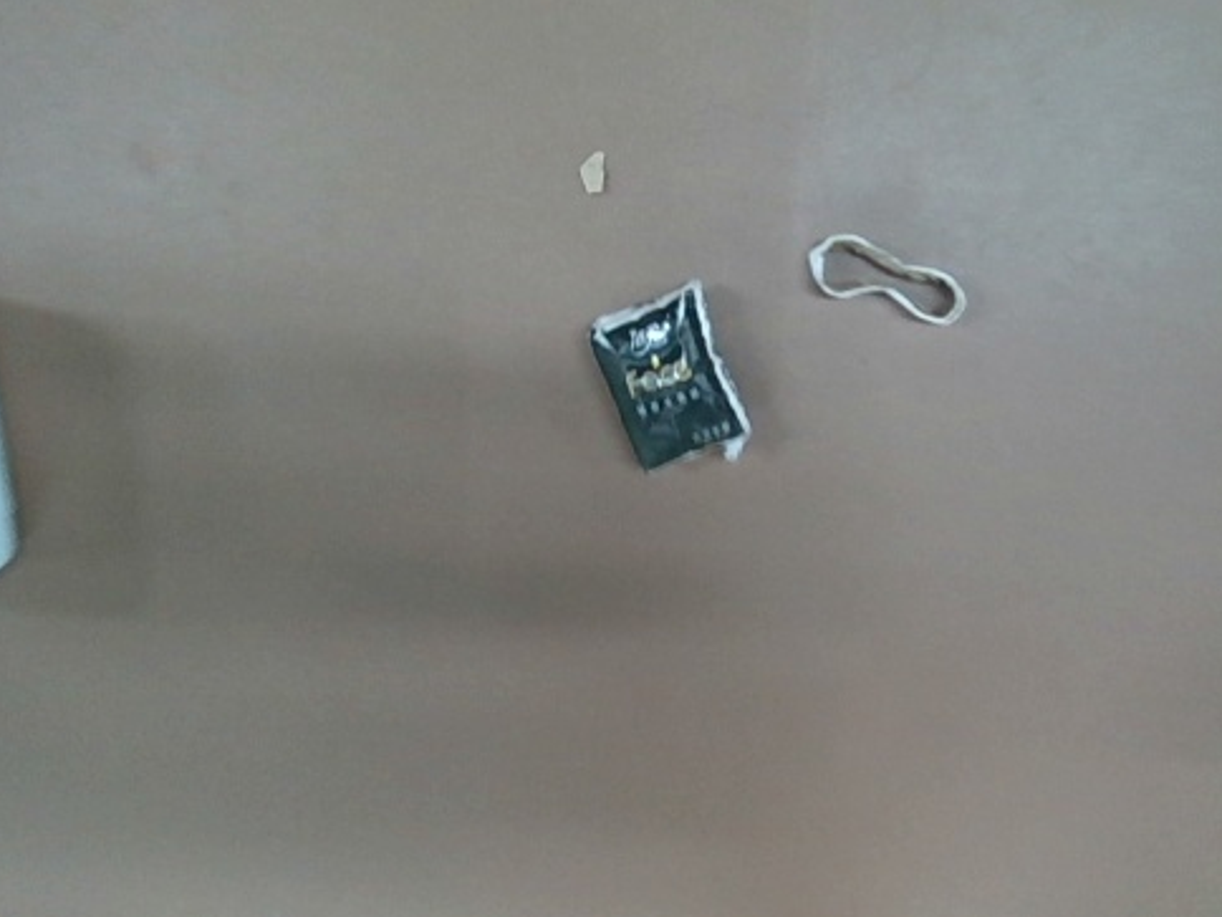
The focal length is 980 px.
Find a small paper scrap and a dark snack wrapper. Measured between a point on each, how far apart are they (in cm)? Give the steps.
Small paper scrap: pixel (592, 173), depth ≈ 44.0 cm
Dark snack wrapper: pixel (660, 362), depth ≈ 43.4 cm
Difference across the image ≈ 9.3 cm
Depth difference = 44.0 - 43.4 = 0.6 cm
Straight-line distance = √(difference across the image² + depth difference²) = √(9.3² + 0.6²) = 9.3 cm
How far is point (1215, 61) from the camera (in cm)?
41.8
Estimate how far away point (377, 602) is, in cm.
51.1
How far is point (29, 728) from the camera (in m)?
0.542
